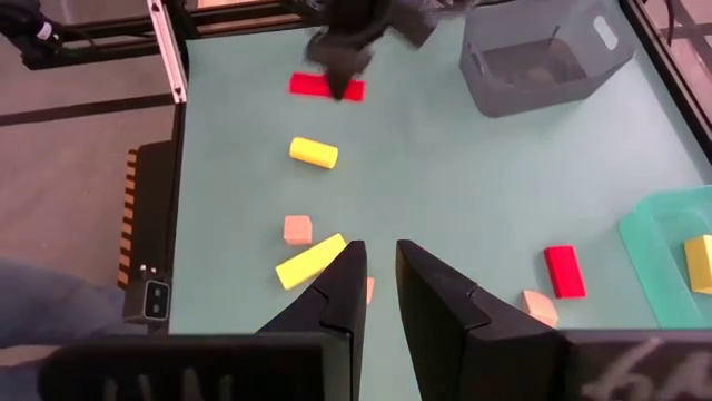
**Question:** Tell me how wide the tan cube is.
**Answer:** 3.5 centimeters

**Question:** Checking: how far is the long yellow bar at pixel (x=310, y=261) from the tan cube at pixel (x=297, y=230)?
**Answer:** 4.2 centimeters

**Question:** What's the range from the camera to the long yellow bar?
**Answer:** 43.9 centimeters

